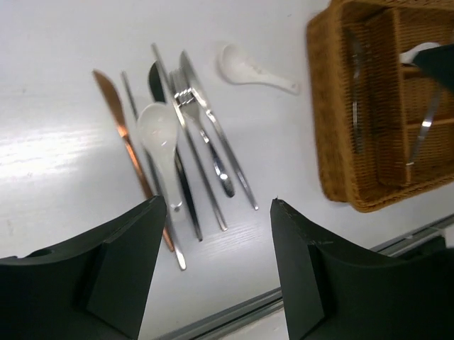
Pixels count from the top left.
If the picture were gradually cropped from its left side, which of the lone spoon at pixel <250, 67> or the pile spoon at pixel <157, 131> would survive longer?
the lone spoon
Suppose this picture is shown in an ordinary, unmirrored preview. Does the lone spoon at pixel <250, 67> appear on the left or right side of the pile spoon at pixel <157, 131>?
right
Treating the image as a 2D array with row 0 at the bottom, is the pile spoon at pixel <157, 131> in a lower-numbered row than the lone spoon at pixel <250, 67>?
yes
